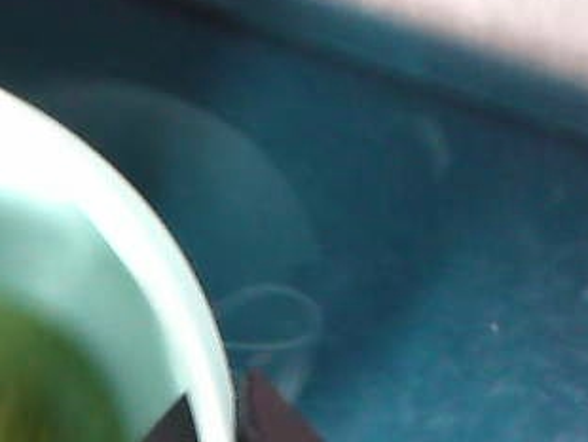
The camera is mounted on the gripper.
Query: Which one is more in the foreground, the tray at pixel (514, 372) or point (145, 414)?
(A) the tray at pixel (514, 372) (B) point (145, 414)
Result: (B) point (145, 414)
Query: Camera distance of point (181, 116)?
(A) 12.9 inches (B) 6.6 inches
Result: (B) 6.6 inches
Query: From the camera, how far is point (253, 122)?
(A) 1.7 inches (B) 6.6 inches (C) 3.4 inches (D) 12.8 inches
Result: (B) 6.6 inches
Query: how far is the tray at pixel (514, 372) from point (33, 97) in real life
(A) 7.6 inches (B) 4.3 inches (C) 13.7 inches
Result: (B) 4.3 inches
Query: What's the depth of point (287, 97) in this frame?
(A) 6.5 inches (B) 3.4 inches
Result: (A) 6.5 inches
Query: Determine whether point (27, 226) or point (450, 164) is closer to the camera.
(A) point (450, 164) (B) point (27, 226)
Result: (B) point (27, 226)
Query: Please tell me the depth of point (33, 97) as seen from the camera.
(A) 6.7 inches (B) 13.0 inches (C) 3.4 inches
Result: (A) 6.7 inches
